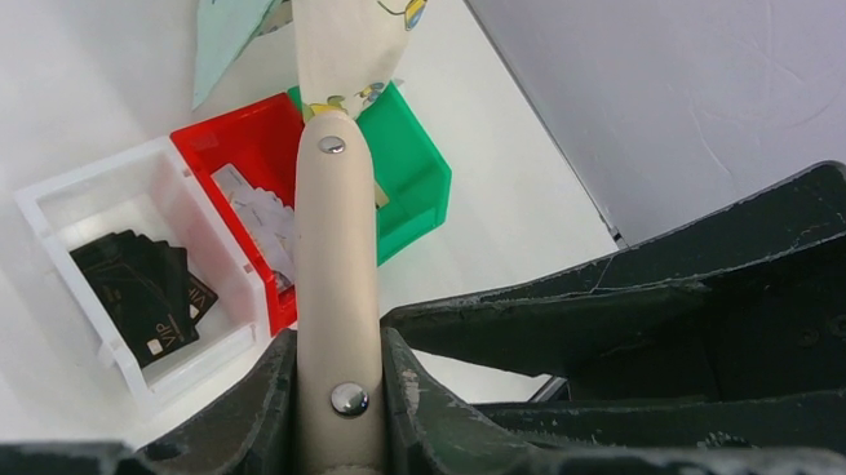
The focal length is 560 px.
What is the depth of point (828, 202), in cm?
12.8
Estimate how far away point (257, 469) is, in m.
0.075
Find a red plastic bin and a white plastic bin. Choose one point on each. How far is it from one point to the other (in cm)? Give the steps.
Red plastic bin: at (248, 137), depth ≈ 51.4 cm
White plastic bin: at (134, 191), depth ≈ 47.1 cm
Gap in the image plane ≈ 10.5 cm
Depth gap = 51.4 - 47.1 = 4.3 cm
Straight-line distance = √(gap in the image plane² + depth gap²) = √(10.5² + 4.3²) = 11.3 cm
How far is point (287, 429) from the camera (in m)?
0.103
